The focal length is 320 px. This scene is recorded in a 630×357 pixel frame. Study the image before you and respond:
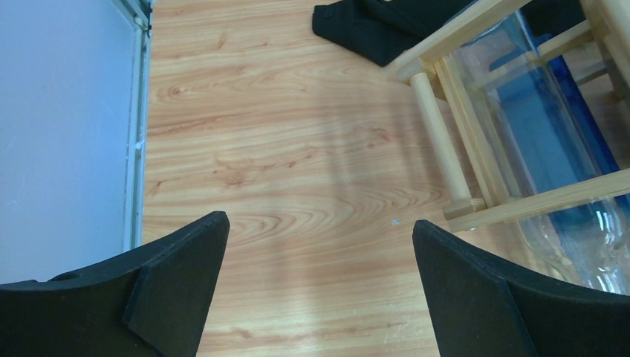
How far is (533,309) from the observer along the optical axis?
6.4 centimetres

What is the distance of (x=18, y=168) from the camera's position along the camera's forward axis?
273 mm

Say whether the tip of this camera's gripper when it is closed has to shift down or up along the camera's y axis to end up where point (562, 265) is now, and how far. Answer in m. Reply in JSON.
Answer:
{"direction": "down", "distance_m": 0.037}

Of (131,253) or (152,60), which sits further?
(152,60)

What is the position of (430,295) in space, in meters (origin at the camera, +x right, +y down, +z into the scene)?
(0.042, 0.044, 0.123)

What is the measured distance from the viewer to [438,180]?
37.1cm

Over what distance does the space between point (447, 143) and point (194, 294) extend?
0.570 feet

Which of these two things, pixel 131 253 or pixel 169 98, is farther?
pixel 169 98

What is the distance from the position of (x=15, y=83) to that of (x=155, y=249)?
303 millimetres

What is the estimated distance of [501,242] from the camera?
34.9 centimetres

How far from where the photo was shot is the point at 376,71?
16.19 inches

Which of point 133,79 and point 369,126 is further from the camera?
point 133,79

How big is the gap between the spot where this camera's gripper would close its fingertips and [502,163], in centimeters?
14.9

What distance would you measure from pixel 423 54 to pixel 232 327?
1.021 feet

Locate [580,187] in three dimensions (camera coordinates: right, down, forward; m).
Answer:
(0.129, 0.003, 0.157)

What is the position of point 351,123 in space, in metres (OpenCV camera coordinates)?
(0.038, -0.071, 0.392)

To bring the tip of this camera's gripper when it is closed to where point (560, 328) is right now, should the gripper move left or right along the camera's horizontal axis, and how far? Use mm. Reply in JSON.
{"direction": "right", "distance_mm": 44}

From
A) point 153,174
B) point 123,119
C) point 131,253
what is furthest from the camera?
point 123,119

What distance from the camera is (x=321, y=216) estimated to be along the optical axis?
0.362 meters

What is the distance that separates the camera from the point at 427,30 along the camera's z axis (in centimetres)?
40.2

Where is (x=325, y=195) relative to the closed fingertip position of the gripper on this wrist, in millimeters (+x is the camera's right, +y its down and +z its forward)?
(7, -3, 220)

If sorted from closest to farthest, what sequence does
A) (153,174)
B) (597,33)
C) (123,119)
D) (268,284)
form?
(597,33) → (268,284) → (153,174) → (123,119)

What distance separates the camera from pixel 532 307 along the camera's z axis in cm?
6.4

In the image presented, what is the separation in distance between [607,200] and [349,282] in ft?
0.751

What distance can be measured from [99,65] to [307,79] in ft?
0.840

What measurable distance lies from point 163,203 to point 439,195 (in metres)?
0.319

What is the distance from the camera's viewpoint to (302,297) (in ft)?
1.114
